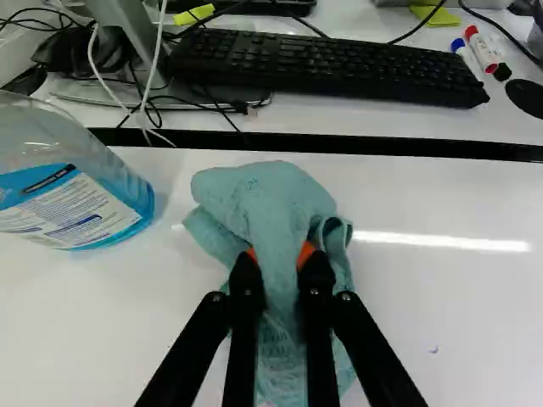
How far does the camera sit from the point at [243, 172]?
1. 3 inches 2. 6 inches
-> 2. 6 inches
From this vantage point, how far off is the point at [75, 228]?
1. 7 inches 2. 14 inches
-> 1. 7 inches
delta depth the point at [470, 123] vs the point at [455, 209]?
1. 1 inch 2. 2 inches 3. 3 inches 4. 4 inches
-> 2. 2 inches
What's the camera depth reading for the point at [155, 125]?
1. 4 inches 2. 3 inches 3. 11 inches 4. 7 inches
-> 3. 11 inches
